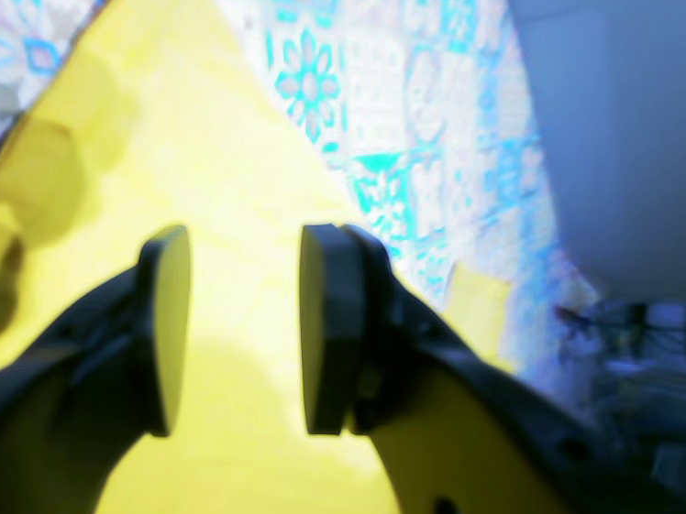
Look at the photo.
camera depth of the point at (x=109, y=147): 7.8 inches
the T-shirt located at (x=181, y=120) camera depth: 9.1 inches
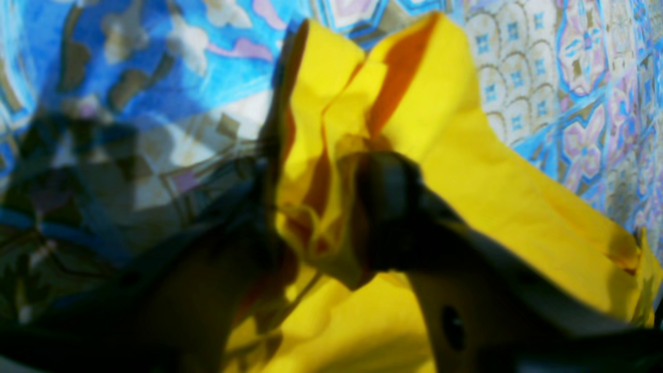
camera depth of the point at (x=177, y=195): 4.6 inches
